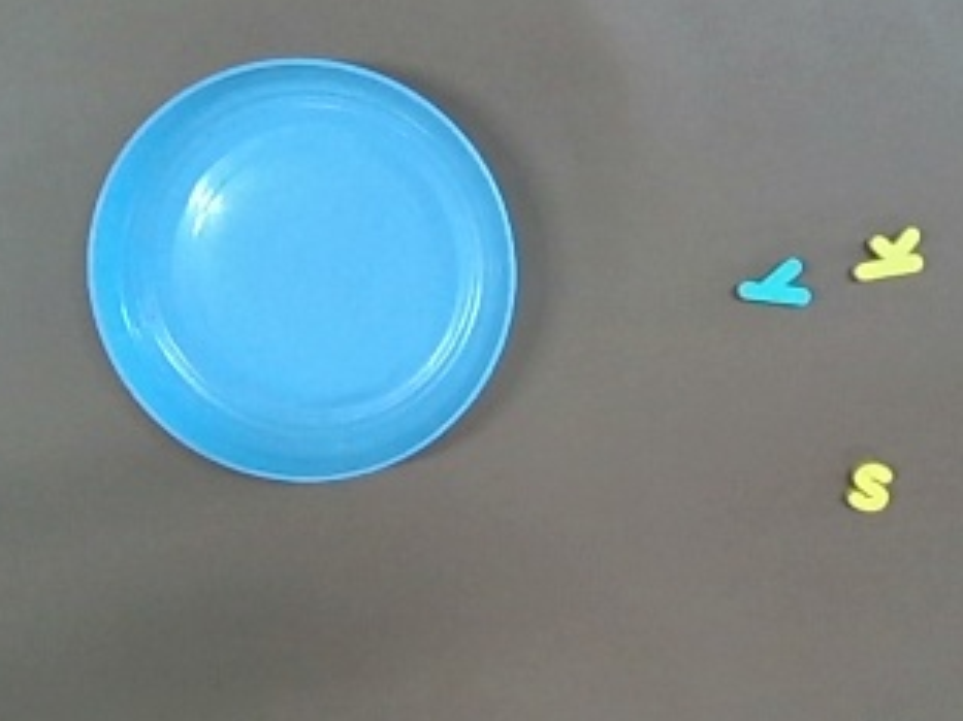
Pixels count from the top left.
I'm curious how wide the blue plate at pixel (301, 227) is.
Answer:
About 19.8 centimeters.
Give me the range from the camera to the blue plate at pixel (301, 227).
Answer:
About 57.5 centimeters.
